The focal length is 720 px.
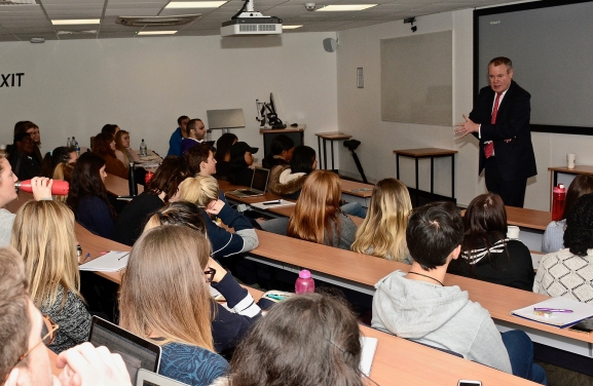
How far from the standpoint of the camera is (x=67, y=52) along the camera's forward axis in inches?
471

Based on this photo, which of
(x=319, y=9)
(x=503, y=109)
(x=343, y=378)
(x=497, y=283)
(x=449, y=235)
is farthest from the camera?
(x=319, y=9)

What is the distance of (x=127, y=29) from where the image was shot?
10198 millimetres

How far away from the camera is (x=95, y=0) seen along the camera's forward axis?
6595mm

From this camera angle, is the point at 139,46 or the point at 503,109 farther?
the point at 139,46

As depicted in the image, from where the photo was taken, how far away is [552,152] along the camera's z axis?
852cm

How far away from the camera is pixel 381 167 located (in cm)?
1194

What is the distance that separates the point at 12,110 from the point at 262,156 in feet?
14.6

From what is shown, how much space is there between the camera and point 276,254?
4467mm

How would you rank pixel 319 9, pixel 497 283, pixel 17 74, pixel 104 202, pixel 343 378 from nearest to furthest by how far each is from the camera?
pixel 343 378
pixel 497 283
pixel 104 202
pixel 319 9
pixel 17 74

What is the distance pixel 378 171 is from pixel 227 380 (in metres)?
10.5

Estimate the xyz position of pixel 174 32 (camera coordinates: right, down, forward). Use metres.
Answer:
(-1.93, -2.54, 11.27)

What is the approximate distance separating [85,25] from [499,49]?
5.24 metres

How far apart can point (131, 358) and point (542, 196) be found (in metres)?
7.58

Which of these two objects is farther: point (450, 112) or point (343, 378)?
point (450, 112)

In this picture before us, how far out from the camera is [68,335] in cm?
301

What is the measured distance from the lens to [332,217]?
15.9 ft

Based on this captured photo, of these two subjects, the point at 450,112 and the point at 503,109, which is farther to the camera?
the point at 450,112

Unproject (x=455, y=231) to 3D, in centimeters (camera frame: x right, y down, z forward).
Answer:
(63, 15, 291)

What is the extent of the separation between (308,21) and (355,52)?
8.33 feet

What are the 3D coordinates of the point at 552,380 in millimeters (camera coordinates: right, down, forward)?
(1200, 882, 3454)

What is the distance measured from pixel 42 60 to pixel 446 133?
6.75m

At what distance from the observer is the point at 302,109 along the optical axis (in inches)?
522
